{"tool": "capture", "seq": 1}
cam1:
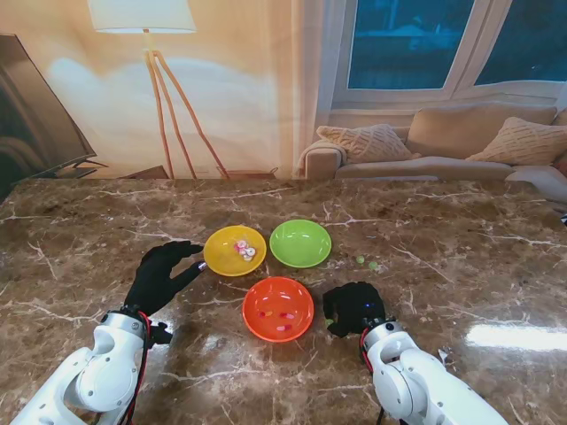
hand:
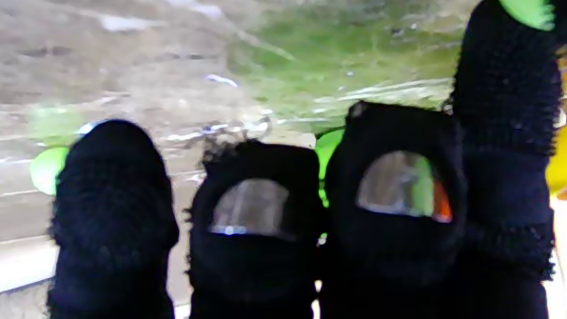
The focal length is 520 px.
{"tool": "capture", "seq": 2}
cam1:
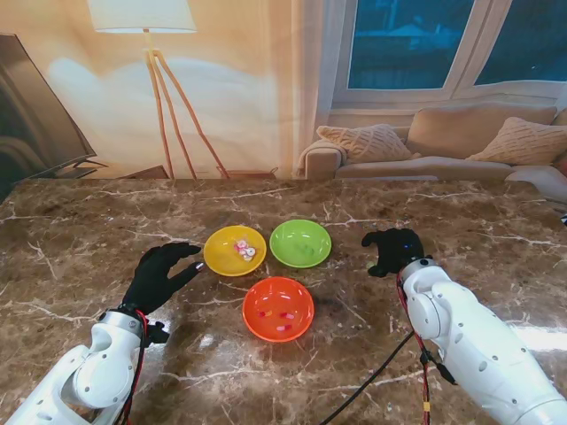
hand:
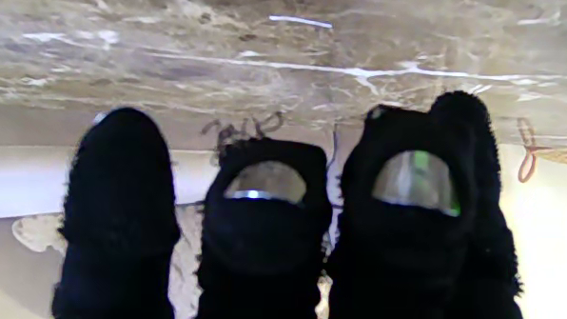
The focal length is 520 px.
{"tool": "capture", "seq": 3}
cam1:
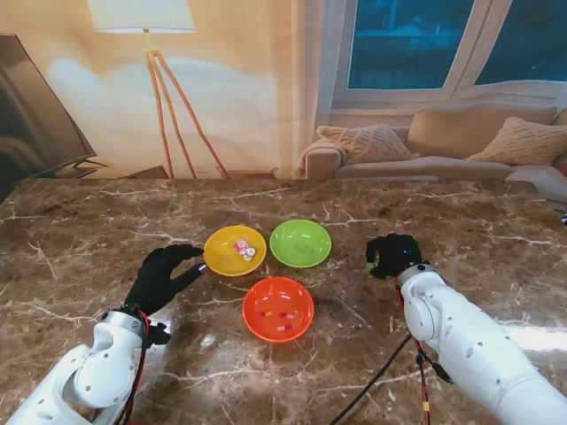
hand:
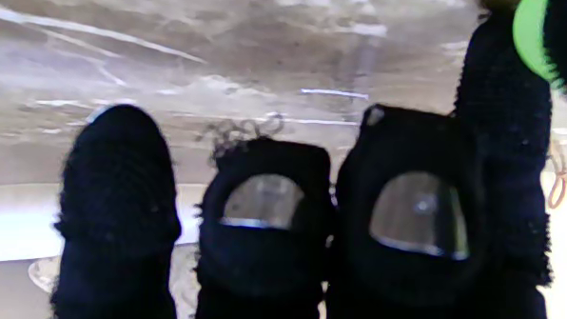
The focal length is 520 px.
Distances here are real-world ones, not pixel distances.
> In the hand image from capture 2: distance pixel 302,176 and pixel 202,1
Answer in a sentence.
The vector from pixel 302,176 to pixel 202,1 has a length of 0.138 m.
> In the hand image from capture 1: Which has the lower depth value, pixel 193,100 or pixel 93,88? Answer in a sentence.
Of pixel 93,88 and pixel 193,100, the one nearer the lens is pixel 93,88.
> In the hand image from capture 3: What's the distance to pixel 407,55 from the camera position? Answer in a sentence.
Looking through the camera, pixel 407,55 is about 0.149 m away.
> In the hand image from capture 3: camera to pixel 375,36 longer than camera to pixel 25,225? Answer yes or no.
no
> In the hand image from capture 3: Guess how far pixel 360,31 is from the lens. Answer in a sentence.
Looking through the camera, pixel 360,31 is about 0.133 m away.
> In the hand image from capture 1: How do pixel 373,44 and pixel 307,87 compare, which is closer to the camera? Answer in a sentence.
Of the two, pixel 373,44 and pixel 307,87, the one nearest the camera is pixel 373,44.
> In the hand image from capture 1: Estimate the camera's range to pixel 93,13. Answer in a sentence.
Pixel 93,13 has a depth from the camera of 0.098 m.
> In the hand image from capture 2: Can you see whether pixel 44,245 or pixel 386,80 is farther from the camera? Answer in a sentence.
In terms of distance to the camera, between pixel 44,245 and pixel 386,80 the larger belongs to pixel 44,245.
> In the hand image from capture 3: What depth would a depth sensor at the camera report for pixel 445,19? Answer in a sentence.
The camera is separated from pixel 445,19 by 0.122 m.
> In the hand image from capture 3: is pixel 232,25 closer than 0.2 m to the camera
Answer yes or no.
yes
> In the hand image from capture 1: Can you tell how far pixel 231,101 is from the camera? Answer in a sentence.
The distance from the camera to pixel 231,101 comes out to 0.177 m.
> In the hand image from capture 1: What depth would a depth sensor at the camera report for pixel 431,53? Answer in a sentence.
The distance between the lens and pixel 431,53 is 0.145 m.
